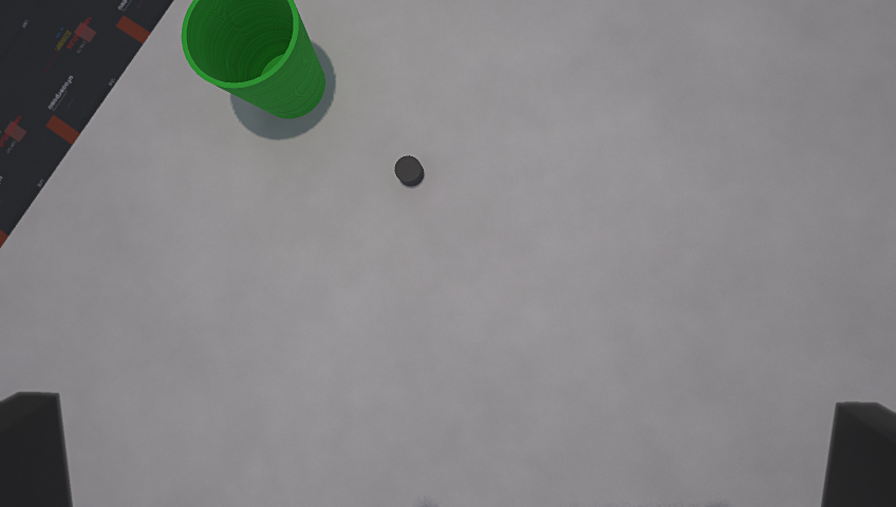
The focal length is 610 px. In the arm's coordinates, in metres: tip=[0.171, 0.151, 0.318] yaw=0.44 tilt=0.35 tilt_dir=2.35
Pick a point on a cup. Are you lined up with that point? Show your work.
Cup: at (253, 51)
Where the gripper would land: (504, 364)
Offset right in the picture ≈ -0.160 m
Offset up in the picture ≈ 0.199 m
Picture right, in the arm's axes = (cos(yaw), sin(yaw)) = (cos(0.44), sin(0.44)) = (0.905, 0.426)
Picture up, in the arm's axes = (-sin(yaw), cos(yaw)) = (-0.426, 0.905)
Move = offset right × picture right + offset up × picture up = -0.160 × (0.905, 0.426) + 0.199 × (-0.426, 0.905) = (-0.230, 0.112) m
New position = tip + move = (0.171, 0.151) + (-0.230, 0.112) = (-0.059, 0.263) m
Length of the move = √((-0.230)² + 0.112²) = 0.256 m
Lined up (within 0.02 m)? 0.256 ≥ 0.02, so no
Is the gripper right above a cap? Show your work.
Cap: at (409, 170)
Where the gripper would land: (504, 364)
Offset right in the picture ≈ -0.058 m
Offset up in the picture ≈ 0.119 m
Picture right, in the arm's axes = (cos(yaw), sin(yaw)) = (cos(0.44), sin(0.44)) = (0.905, 0.426)
Picture up, in the arm's axes = (-sin(yaw), cos(yaw)) = (-0.426, 0.905)
Move = offset right × picture right + offset up × picture up = -0.058 × (0.905, 0.426) + 0.119 × (-0.426, 0.905) = (-0.103, 0.083) m
New position = tip + move = (0.171, 0.151) + (-0.103, 0.083) = (0.068, 0.234) m
Length of the move = √((-0.103)² + 0.083²) = 0.132 m
Lined up (within 0.02 m)? 0.132 ≥ 0.02, so no
